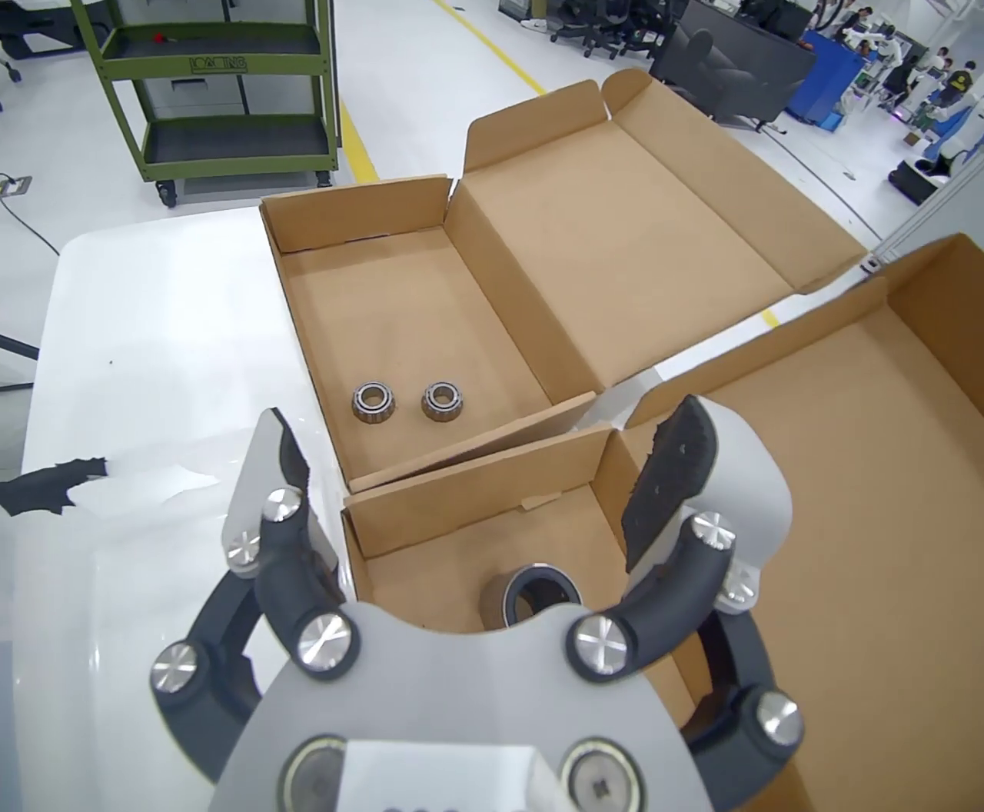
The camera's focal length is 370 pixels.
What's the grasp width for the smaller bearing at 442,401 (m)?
Around 0.037 m, I'd say.
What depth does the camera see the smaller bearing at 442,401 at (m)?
About 0.344 m.
